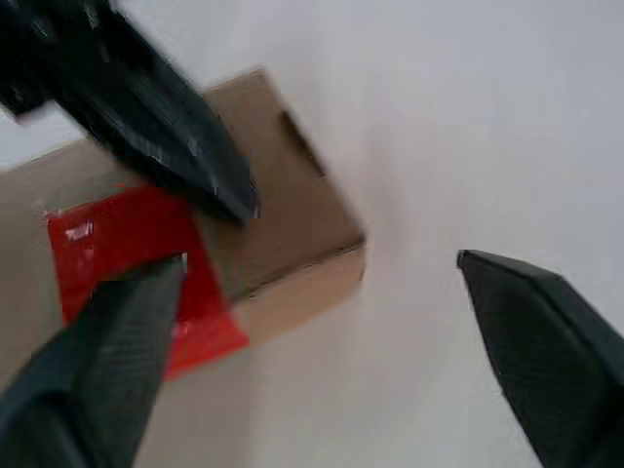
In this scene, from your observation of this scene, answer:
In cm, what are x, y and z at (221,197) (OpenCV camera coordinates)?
(-2.3, -1.0, 10.6)

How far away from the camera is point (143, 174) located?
0.355ft

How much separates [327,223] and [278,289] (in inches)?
0.95

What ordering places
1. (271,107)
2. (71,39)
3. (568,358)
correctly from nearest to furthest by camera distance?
(568,358), (71,39), (271,107)

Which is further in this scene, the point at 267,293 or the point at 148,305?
the point at 267,293

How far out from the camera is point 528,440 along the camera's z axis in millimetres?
70

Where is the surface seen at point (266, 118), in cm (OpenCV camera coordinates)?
(-1.4, -4.1, 13.5)

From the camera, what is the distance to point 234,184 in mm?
109

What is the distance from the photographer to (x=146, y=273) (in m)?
0.079

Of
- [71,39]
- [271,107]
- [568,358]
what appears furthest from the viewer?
[271,107]

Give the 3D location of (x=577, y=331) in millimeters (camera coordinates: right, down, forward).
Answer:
(44, 16, 61)

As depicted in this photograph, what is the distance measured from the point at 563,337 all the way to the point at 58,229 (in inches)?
5.30

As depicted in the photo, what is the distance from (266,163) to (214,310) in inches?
1.96

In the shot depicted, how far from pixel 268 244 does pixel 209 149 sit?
0.032 meters

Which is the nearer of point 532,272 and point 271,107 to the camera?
point 532,272

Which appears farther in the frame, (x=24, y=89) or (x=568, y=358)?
(x=24, y=89)

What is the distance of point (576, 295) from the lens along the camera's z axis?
0.228 feet

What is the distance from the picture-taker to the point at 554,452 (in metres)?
0.064

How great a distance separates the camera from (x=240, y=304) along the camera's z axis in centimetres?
11.0

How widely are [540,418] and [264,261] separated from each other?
0.074m

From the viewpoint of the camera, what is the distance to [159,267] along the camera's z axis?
0.084m

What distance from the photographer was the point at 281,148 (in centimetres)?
12.9

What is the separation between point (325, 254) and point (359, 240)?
11 millimetres
